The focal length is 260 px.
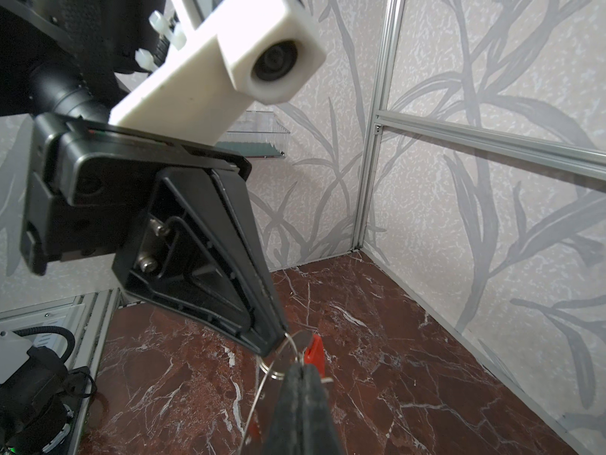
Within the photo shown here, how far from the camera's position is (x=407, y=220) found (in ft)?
2.33

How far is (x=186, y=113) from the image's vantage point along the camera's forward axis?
0.12 m

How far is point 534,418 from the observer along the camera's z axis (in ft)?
1.45

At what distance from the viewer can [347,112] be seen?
707 millimetres

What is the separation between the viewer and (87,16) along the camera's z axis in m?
0.12

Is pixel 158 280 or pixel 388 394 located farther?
pixel 388 394

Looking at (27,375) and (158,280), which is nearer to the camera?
(158,280)

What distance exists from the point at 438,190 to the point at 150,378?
2.311 ft

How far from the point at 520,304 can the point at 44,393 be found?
30.10 inches

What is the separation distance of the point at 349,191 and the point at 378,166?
0.369 ft

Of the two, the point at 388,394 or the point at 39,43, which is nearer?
the point at 39,43

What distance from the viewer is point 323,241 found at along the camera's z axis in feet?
2.87

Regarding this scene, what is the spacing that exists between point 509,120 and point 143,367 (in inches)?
31.33

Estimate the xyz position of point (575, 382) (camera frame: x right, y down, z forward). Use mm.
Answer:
(449, 238, 429)

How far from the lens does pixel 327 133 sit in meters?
0.71

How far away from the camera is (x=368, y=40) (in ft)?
2.12

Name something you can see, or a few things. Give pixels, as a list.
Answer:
- keyring (272, 375)

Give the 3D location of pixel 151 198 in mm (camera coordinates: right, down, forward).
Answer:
(-62, -11, 104)
